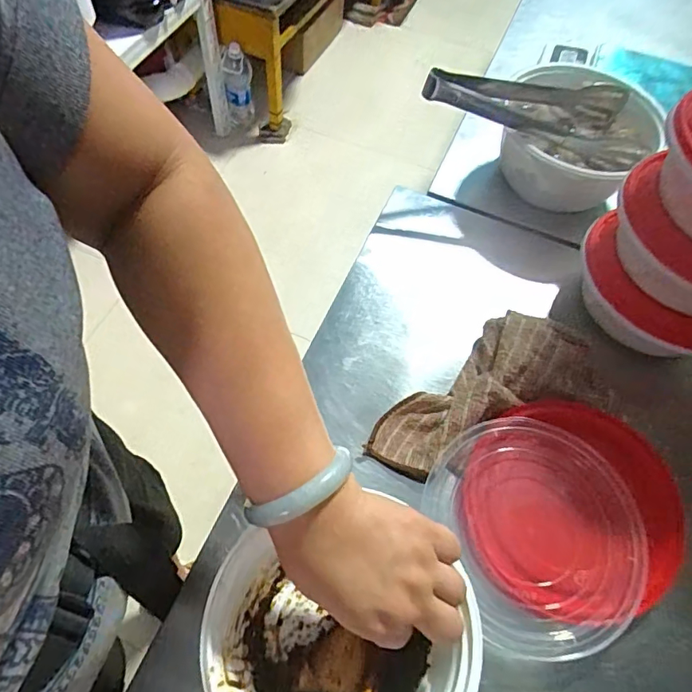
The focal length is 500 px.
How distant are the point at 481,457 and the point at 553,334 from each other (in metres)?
0.134

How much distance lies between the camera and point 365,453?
0.421 metres

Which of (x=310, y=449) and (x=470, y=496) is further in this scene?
(x=470, y=496)

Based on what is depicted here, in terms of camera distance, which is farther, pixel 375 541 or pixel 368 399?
pixel 368 399

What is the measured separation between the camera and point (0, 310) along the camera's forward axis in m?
0.149

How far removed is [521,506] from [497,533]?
3.1 cm

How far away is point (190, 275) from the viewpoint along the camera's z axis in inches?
9.77

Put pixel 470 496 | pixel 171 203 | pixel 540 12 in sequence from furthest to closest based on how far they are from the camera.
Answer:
1. pixel 540 12
2. pixel 470 496
3. pixel 171 203

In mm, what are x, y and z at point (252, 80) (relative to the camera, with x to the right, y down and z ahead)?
(-322, -911, 1716)

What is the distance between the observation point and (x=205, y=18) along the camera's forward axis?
60.17 inches

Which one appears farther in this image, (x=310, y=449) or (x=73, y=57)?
(x=310, y=449)

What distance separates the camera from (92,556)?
27.2 centimetres

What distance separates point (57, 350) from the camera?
0.563ft

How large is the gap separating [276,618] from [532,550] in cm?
19.8

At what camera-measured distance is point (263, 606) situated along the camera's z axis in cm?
35.7

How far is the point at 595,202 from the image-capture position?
0.549 meters

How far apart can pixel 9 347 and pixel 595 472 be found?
16.14 inches

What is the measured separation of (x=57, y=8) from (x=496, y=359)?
1.192 feet

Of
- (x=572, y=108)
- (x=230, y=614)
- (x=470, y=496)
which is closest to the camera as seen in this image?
(x=230, y=614)

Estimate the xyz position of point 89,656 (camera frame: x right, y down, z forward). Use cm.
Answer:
(-13.4, 16.2, 26.1)

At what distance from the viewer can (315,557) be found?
27.9 cm

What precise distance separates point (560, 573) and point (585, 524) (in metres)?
0.045

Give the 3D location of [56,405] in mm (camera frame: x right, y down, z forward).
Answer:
(-97, 20, 167)
